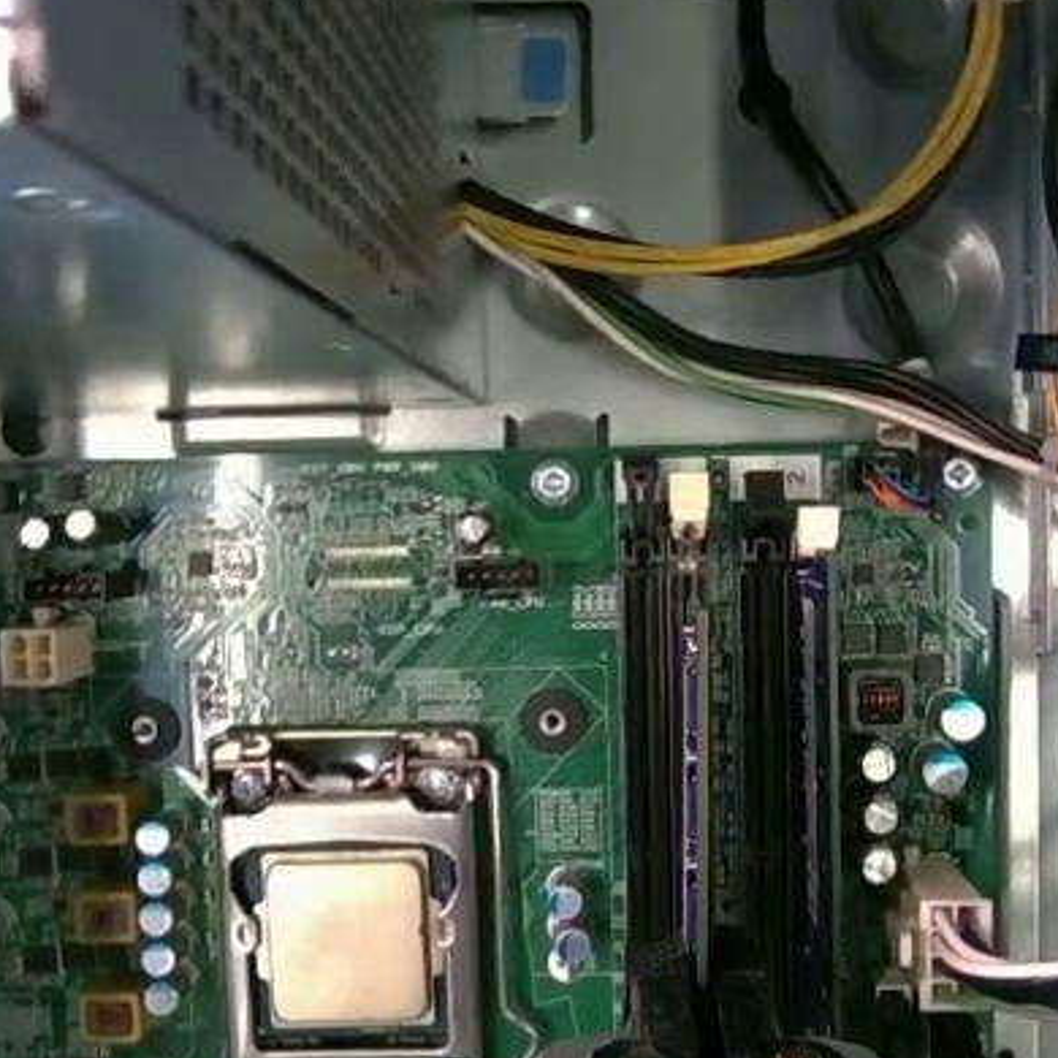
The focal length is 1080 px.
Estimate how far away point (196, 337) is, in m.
0.119
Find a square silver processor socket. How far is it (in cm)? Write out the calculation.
Pixel: (345, 961)
Edges: (345, 854), (350, 1027)
Size in pixels = √((350 - 345)² + (1027 - 854)²) = 173 px
Physical size ≈ 3.2 cm
Distance from the camera = focal length × physical size / size in pixels = 1080 × 3.2 / 173 = 20.0 cm
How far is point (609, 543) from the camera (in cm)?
19.4
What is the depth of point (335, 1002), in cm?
19.3
